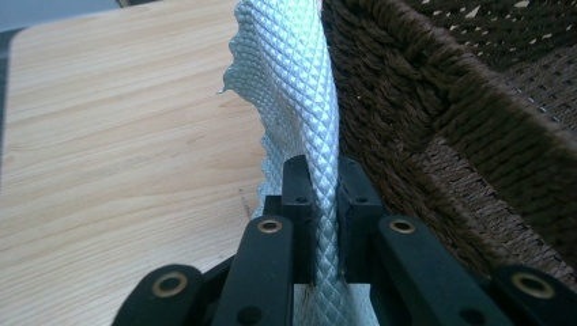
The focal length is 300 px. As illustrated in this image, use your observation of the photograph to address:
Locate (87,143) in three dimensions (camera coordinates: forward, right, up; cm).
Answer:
(22.2, -15.2, 1.5)

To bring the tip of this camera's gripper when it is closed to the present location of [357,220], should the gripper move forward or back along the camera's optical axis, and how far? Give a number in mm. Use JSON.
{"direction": "back", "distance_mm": 36}

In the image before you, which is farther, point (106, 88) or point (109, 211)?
point (106, 88)

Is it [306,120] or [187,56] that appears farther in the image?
[187,56]

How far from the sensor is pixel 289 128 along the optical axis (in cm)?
11.6

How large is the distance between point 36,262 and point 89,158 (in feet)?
0.25

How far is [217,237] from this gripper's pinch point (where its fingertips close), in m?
0.10

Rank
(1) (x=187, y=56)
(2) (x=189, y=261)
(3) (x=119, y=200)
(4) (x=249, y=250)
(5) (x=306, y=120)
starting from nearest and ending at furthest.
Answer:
(4) (x=249, y=250) < (5) (x=306, y=120) < (2) (x=189, y=261) < (3) (x=119, y=200) < (1) (x=187, y=56)

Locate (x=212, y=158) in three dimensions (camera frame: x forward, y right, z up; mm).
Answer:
(218, -56, 4)

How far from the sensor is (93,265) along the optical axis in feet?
0.57

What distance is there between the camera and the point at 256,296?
5.2cm

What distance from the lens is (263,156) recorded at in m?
0.22

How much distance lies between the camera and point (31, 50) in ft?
0.91

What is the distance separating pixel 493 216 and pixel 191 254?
0.644ft

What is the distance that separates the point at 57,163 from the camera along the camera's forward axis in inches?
8.33

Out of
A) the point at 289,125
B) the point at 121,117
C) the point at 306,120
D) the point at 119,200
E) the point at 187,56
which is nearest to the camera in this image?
the point at 306,120

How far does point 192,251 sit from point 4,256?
0.11 metres

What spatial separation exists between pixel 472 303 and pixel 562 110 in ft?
0.94

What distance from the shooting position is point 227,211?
195mm

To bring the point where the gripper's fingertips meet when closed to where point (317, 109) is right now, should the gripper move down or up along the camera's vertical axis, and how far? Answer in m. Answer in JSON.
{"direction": "up", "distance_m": 0.024}

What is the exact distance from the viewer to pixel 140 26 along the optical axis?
30.4 centimetres

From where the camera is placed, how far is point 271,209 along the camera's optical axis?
85 millimetres

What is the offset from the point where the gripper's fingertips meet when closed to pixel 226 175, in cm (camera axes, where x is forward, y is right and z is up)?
(9.6, -5.4, -0.2)

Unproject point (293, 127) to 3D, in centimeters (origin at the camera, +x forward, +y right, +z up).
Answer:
(10.5, 0.2, 1.3)

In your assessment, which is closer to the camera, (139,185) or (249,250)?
(249,250)

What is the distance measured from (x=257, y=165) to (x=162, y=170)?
0.07 m

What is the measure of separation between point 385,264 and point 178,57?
0.904 feet
